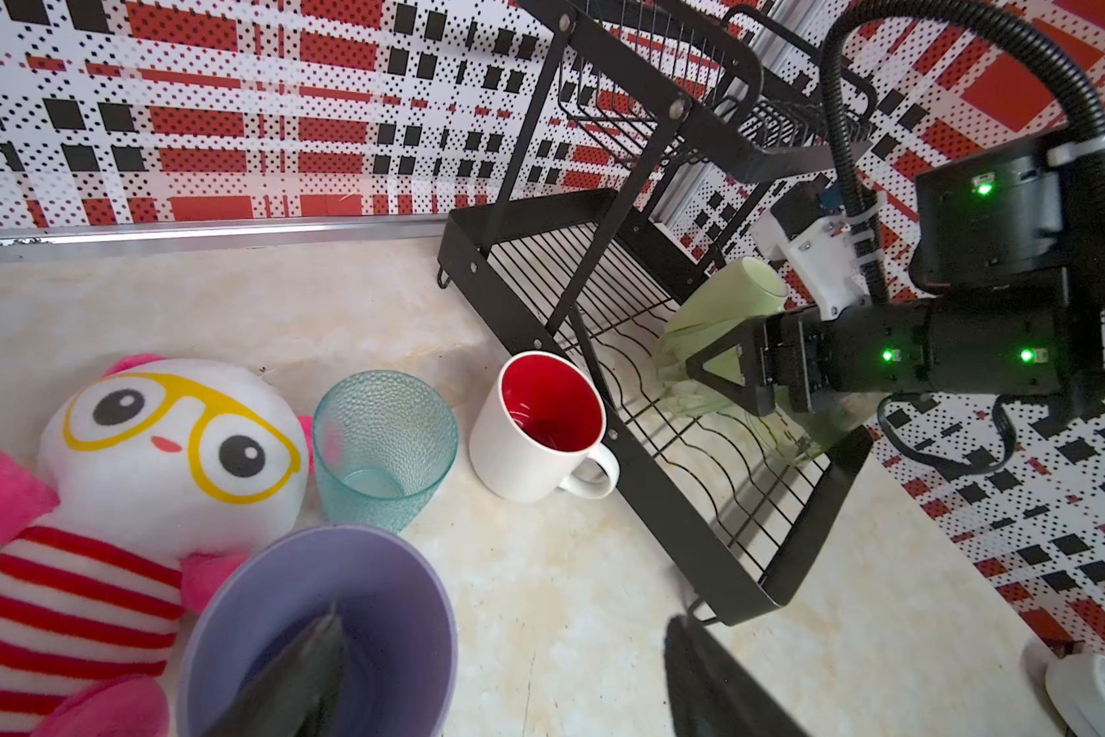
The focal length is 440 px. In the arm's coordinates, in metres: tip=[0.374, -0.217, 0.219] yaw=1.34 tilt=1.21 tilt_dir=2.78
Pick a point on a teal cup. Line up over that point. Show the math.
Teal cup: at (383, 431)
Spot straight below the gripper: (417, 708)
Error right in the image ≈ -0.031 m
Error up in the image ≈ 0.153 m
Image right, in the arm's axes = (cos(yaw), sin(yaw)) = (cos(1.34), sin(1.34)) = (0.229, 0.973)
Image up, in the arm's axes = (-sin(yaw), cos(yaw)) = (-0.973, 0.229)
Move = error right × image right + error up × image up = -0.031 × (0.229, 0.973) + 0.153 × (-0.973, 0.229) = (-0.156, 0.005) m
Goal = tip + move = (0.374, -0.217) + (-0.156, 0.005) = (0.218, -0.212) m
Distance to move = √((-0.156)² + 0.005²) = 0.156 m
Lined up before moving (within 0.02 m)? 0.156 ≥ 0.02, so no
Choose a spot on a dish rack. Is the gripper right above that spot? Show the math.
Dish rack: at (641, 89)
Spot straight below the gripper: (417, 708)
Error right in the image ≈ 0.072 m
Error up in the image ≈ 0.271 m
Image right, in the arm's axes = (cos(yaw), sin(yaw)) = (cos(1.34), sin(1.34)) = (0.229, 0.973)
Image up, in the arm's axes = (-sin(yaw), cos(yaw)) = (-0.973, 0.229)
Move = error right × image right + error up × image up = 0.072 × (0.229, 0.973) + 0.271 × (-0.973, 0.229) = (-0.247, 0.132) m
Goal = tip + move = (0.374, -0.217) + (-0.247, 0.132) = (0.127, -0.085) m
Distance to move = √((-0.247)² + 0.132²) = 0.280 m
Lined up (within 0.02 m)? 0.280 ≥ 0.02, so no
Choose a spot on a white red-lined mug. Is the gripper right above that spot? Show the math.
White red-lined mug: at (541, 420)
Spot straight below the gripper: (417, 708)
Error right in the image ≈ 0.096 m
Error up in the image ≈ 0.207 m
Image right, in the arm's axes = (cos(yaw), sin(yaw)) = (cos(1.34), sin(1.34)) = (0.229, 0.973)
Image up, in the arm's axes = (-sin(yaw), cos(yaw)) = (-0.973, 0.229)
Move = error right × image right + error up × image up = 0.096 × (0.229, 0.973) + 0.207 × (-0.973, 0.229) = (-0.179, 0.141) m
Goal = tip + move = (0.374, -0.217) + (-0.179, 0.141) = (0.195, -0.076) m
Distance to move = √((-0.179)² + 0.141²) = 0.228 m
Lined up (within 0.02 m)? 0.228 ≥ 0.02, so no
